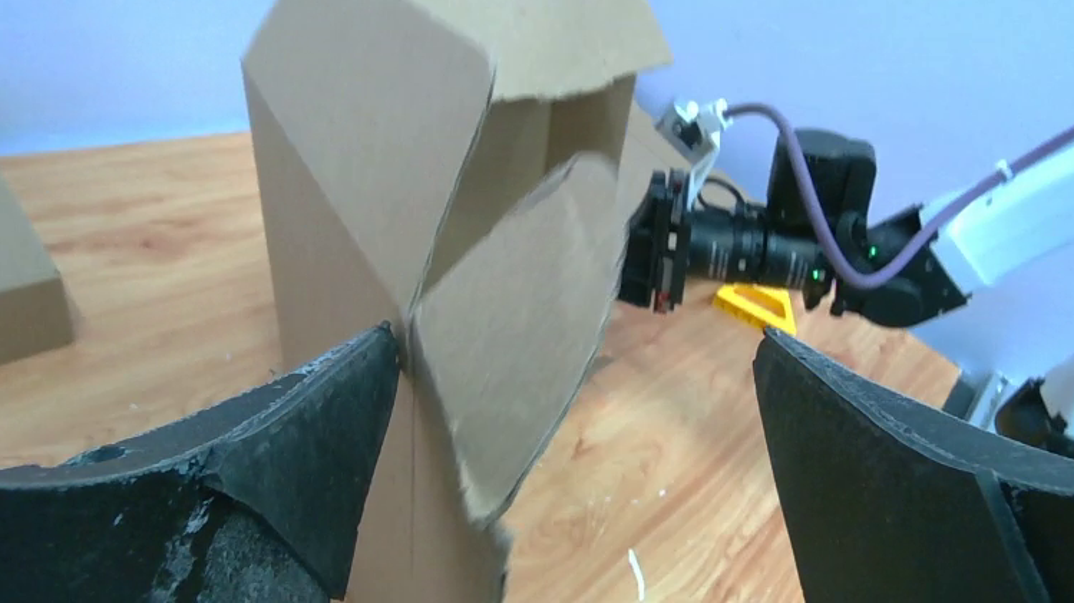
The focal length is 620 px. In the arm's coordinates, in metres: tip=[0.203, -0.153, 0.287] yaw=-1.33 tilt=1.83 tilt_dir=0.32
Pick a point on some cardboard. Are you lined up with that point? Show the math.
Cardboard: at (15, 301)
Where the gripper would land, going straight down: below the picture
Error right in the picture ≈ -0.282 m
Error up in the picture ≈ 0.175 m
Picture right, in the arm's axes = (cos(yaw), sin(yaw)) = (cos(-1.33), sin(-1.33)) = (0.238, -0.971)
Picture up, in the arm's axes = (-sin(yaw), cos(yaw)) = (0.971, 0.238)
Move = error right × picture right + error up × picture up = -0.282 × (0.238, -0.971) + 0.175 × (0.971, 0.238) = (0.103, 0.315) m
New position = tip + move = (0.203, -0.153) + (0.103, 0.315) = (0.306, 0.162) m
Distance to move = √(0.103² + 0.315²) = 0.331 m
Lined up (within 0.02 m)? 0.331 ≥ 0.02, so no
